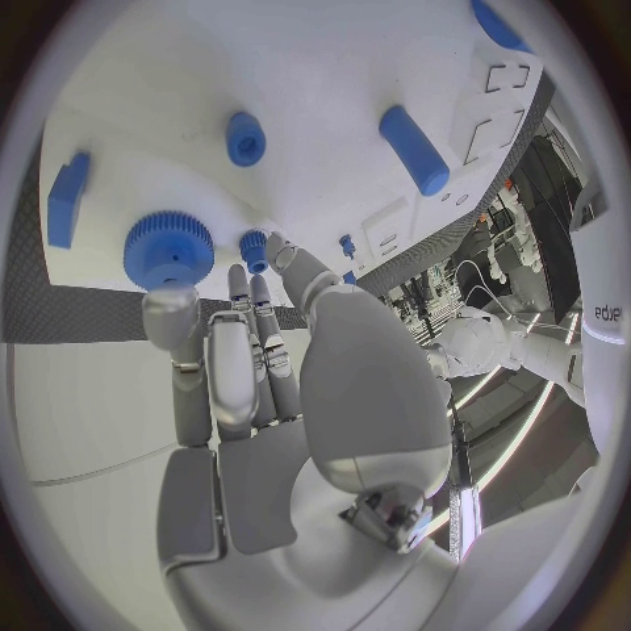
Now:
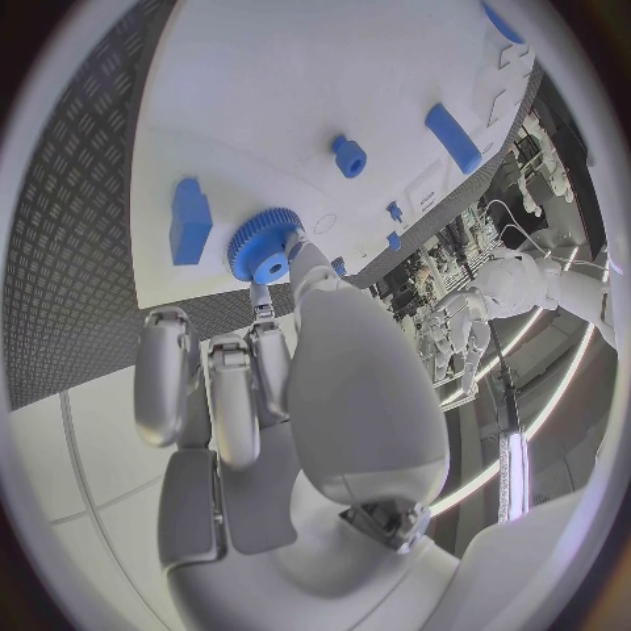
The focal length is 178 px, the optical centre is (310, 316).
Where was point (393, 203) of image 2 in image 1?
[347, 236]
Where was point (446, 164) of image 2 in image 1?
[412, 206]
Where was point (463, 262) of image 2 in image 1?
[424, 316]
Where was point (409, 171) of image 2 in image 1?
[366, 201]
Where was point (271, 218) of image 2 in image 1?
[169, 216]
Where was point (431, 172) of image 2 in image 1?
[394, 209]
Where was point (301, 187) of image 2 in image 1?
[211, 185]
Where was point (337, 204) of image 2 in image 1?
[266, 219]
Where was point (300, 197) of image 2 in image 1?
[212, 199]
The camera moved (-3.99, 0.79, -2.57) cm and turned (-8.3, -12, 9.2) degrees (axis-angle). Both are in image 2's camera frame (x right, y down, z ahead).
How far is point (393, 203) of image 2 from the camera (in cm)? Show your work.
Same point in image 1: (347, 236)
Lens distortion: too large to triangulate
Depth by eye ≈ 18.7 cm
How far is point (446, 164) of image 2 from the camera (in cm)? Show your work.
Same point in image 1: (412, 206)
Lens distortion: too large to triangulate
Depth by eye ≈ 15.1 cm
